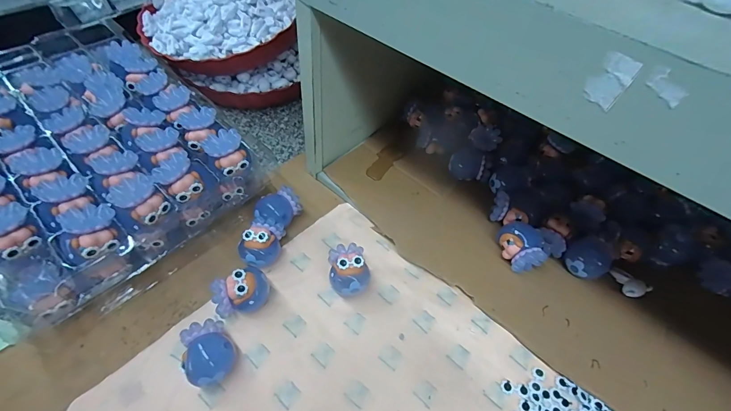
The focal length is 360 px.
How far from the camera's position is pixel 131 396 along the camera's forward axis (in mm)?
302

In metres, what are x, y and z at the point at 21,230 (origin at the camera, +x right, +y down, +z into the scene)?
(-0.283, 0.020, 0.293)

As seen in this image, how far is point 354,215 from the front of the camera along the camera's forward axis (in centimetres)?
43.2

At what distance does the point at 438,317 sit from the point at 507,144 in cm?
24.5

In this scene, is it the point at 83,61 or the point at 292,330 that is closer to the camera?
the point at 292,330

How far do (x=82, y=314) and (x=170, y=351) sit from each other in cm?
9.6

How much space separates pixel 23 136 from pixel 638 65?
0.491 meters

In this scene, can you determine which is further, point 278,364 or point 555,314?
point 555,314

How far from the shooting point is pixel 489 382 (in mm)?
330

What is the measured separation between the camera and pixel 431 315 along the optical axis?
1.179ft

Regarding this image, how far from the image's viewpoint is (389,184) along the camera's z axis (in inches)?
17.69

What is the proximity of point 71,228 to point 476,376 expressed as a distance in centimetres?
37.1

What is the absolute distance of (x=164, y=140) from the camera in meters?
0.355

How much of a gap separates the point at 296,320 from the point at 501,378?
0.662 feet

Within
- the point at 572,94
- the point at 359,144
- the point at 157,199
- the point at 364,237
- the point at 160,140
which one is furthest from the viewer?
the point at 359,144

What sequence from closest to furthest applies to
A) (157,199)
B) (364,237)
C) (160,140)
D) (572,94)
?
(572,94) < (157,199) < (160,140) < (364,237)

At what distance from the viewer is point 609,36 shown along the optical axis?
0.171 m

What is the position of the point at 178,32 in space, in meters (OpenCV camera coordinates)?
(-0.237, -0.219, 0.450)

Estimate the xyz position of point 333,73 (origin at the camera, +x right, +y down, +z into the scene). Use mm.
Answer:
(-32, -135, 361)

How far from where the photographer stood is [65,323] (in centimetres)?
32.8

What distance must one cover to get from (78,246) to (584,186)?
51.9 centimetres

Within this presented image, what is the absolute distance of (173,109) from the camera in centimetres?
38.1

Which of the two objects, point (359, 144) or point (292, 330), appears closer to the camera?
point (292, 330)
